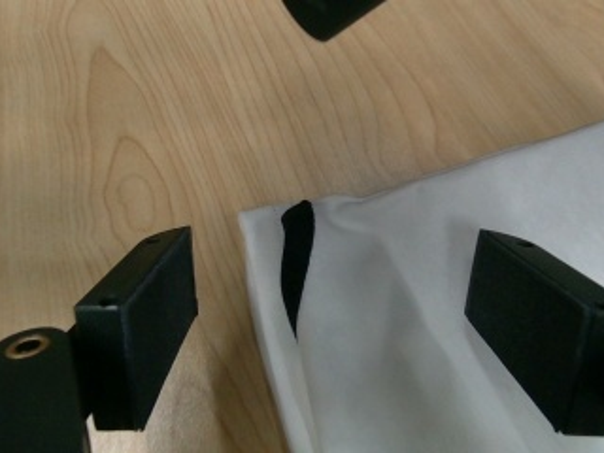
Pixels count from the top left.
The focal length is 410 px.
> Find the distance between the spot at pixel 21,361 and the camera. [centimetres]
About 5.9 centimetres.
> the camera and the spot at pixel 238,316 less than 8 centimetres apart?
no
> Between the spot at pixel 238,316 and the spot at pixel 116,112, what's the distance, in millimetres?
Looks like 102 millimetres.
